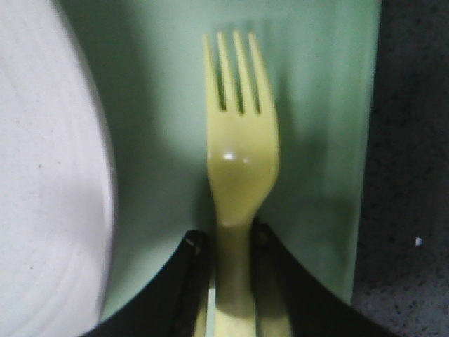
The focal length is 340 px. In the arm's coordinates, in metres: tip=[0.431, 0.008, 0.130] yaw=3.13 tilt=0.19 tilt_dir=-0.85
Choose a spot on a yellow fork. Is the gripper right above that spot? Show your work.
Yellow fork: at (242, 137)
Going straight down, the gripper lands at: (231, 255)
Offset right in the image ≈ 0.005 m
Offset up in the image ≈ 0.040 m
Image right, in the arm's axes = (cos(yaw), sin(yaw)) = (cos(3.13), sin(3.13)) = (-1.000, 0.012)
Image up, in the arm's axes = (-sin(yaw), cos(yaw)) = (-0.012, -1.000)
Move = offset right × image right + offset up × image up = 0.005 × (-1.000, 0.012) + 0.040 × (-0.012, -1.000) = (-0.005, -0.040) m
New position = tip + move = (0.431, 0.008) + (-0.005, -0.040) = (0.426, -0.032) m
Distance to move = √((-0.005)² + (-0.040)²) = 0.040 m
Lined up (within 0.02 m)? 0.040 ≥ 0.02, so no
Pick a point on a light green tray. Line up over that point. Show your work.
Light green tray: at (141, 45)
Going straight down, the gripper lands at: (231, 255)
Offset right in the image ≈ -0.028 m
Offset up in the image ≈ 0.069 m
Image right, in the arm's axes = (cos(yaw), sin(yaw)) = (cos(3.13), sin(3.13)) = (-1.000, 0.012)
Image up, in the arm's axes = (-sin(yaw), cos(yaw)) = (-0.012, -1.000)
Move = offset right × image right + offset up × image up = -0.028 × (-1.000, 0.012) + 0.069 × (-0.012, -1.000) = (0.027, -0.069) m
New position = tip + move = (0.431, 0.008) + (0.027, -0.069) = (0.458, -0.061) m
Distance to move = √(0.027² + (-0.069)²) = 0.074 m
Lined up before the move (within 0.02 m)? 0.074 ≥ 0.02, so no
